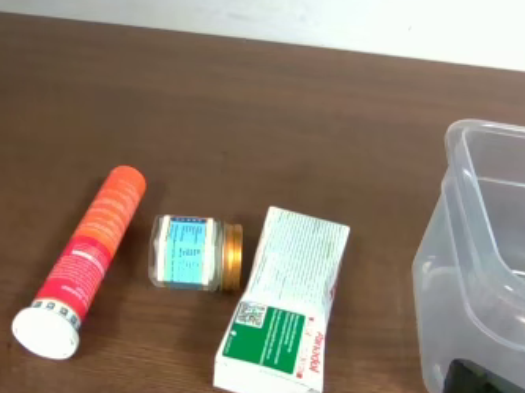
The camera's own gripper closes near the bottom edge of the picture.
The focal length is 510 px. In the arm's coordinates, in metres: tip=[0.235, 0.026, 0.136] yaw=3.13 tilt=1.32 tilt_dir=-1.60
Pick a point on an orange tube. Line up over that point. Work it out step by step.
Orange tube: pixel (49, 319)
Going straight down, the gripper lands: below the image
Error right in the image ≈ -0.065 m
Error up in the image ≈ 0.106 m
Image right, in the arm's axes = (cos(yaw), sin(yaw)) = (cos(3.13), sin(3.13)) = (-1.000, 0.012)
Image up, in the arm's axes = (-sin(yaw), cos(yaw)) = (-0.012, -1.000)
Move = error right * image right + error up * image up = -0.065 * (-1.000, 0.012) + 0.106 * (-0.012, -1.000) = (0.064, -0.107) m
Goal = tip + move = (0.235, 0.026) + (0.064, -0.107) = (0.299, -0.081) m
Length of the move = sqrt(0.064^2 + (-0.107)^2) = 0.125 m
Lined up already (within 0.02 m)? 0.125 >= 0.02, so no
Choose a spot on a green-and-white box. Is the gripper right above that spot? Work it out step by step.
Green-and-white box: pixel (270, 355)
Going straight down, the gripper lands: below the image
Error right in the image ≈ 0.043 m
Error up in the image ≈ 0.090 m
Image right, in the arm's axes = (cos(yaw), sin(yaw)) = (cos(3.13), sin(3.13)) = (-1.000, 0.012)
Image up, in the arm's axes = (-sin(yaw), cos(yaw)) = (-0.012, -1.000)
Move = error right * image right + error up * image up = 0.043 * (-1.000, 0.012) + 0.090 * (-0.012, -1.000) = (-0.044, -0.089) m
Goal = tip + move = (0.235, 0.026) + (-0.044, -0.089) = (0.191, -0.063) m
Length of the move = sqrt((-0.044)^2 + (-0.089)^2) = 0.099 m
Lined up (within 0.02 m)? 0.099 >= 0.02, so no
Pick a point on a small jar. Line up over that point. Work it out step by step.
Small jar: pixel (193, 242)
Going straight down, the gripper lands: below the image
Error right in the image ≈ 0.005 m
Error up in the image ≈ 0.154 m
Image right, in the arm's axes = (cos(yaw), sin(yaw)) = (cos(3.13), sin(3.13)) = (-1.000, 0.012)
Image up, in the arm's axes = (-sin(yaw), cos(yaw)) = (-0.012, -1.000)
Move = error right * image right + error up * image up = 0.005 * (-1.000, 0.012) + 0.154 * (-0.012, -1.000) = (-0.007, -0.154) m
Goal = tip + move = (0.235, 0.026) + (-0.007, -0.154) = (0.228, -0.128) m
Length of the move = sqrt((-0.007)^2 + (-0.154)^2) = 0.154 m
Lined up already (within 0.02 m)? 0.154 >= 0.02, so no
